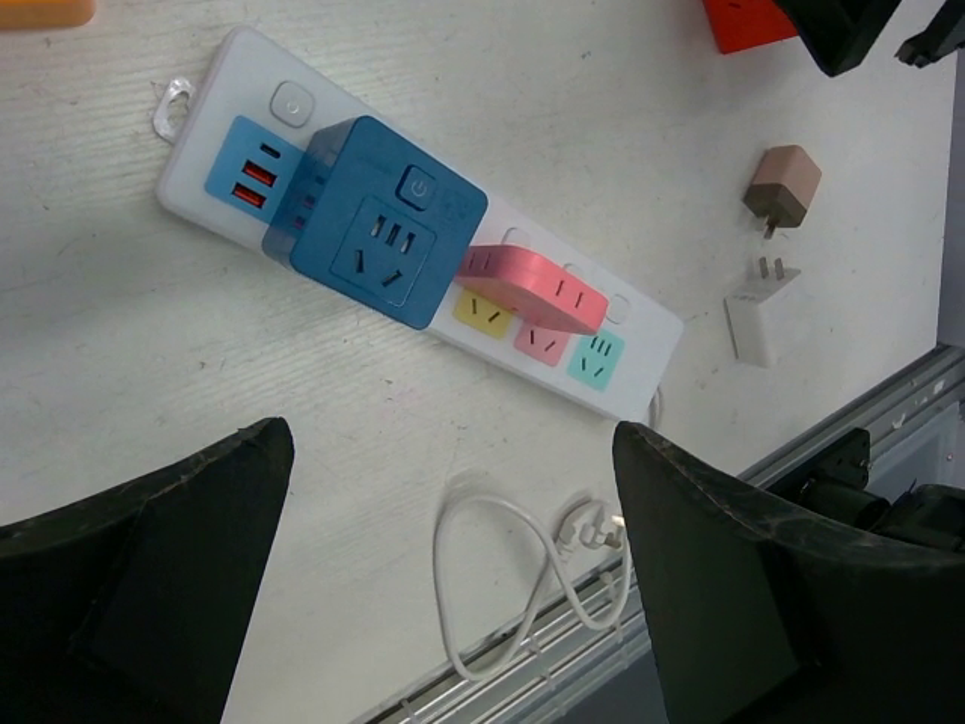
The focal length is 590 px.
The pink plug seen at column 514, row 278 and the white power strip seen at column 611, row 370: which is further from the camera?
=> The white power strip
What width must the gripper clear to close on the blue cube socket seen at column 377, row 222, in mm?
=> 75 mm
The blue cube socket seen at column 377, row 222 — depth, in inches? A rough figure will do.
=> 8 in
